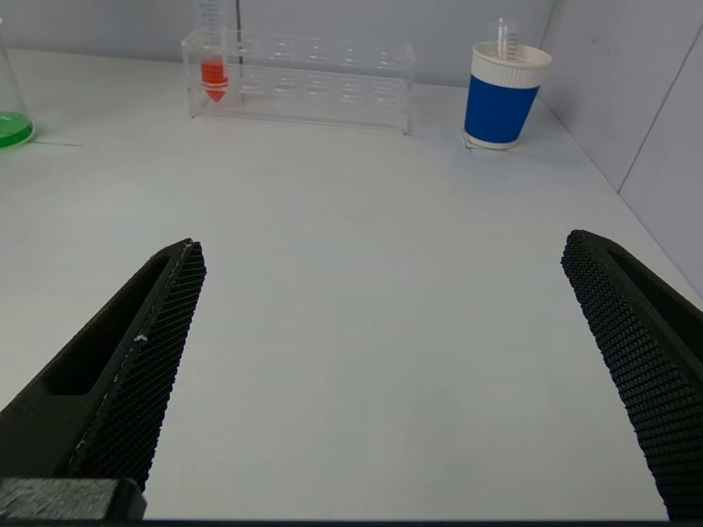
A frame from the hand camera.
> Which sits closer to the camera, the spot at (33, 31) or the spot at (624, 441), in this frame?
The spot at (624, 441).
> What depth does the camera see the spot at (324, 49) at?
64.8 centimetres.
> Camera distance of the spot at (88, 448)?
6.9 centimetres.
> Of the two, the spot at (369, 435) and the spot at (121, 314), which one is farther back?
The spot at (369, 435).
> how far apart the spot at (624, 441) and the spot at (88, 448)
25.8 centimetres.
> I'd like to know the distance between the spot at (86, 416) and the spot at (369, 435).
18.1 centimetres.
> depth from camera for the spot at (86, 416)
7.2 centimetres.
